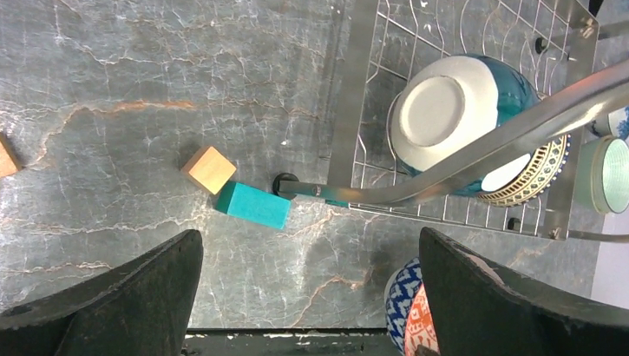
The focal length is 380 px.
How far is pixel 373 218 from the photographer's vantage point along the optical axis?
0.385 meters

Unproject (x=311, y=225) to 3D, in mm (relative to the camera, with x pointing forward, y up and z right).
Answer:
(341, -43, -2)

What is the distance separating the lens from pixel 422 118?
28.6 centimetres

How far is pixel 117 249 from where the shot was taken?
9.99 inches

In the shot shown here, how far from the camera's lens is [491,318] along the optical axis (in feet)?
0.287

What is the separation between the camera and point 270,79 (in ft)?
1.019

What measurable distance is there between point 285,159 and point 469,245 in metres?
0.293

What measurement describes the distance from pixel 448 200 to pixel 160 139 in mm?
332

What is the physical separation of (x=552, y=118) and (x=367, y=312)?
29.7 cm

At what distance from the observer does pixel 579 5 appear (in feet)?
1.499

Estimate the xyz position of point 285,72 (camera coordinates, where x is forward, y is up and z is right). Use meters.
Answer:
(0.319, 0.089, -0.024)

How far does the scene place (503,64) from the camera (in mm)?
274

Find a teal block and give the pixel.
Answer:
(254, 205)

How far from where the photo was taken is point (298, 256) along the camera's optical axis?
1.102 ft

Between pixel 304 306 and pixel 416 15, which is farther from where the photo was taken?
pixel 416 15

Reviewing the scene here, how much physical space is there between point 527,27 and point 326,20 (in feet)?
1.136

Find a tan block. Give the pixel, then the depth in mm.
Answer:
(210, 169), 262 mm

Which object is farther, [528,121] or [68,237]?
[68,237]

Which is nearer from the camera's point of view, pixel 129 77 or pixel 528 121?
pixel 528 121
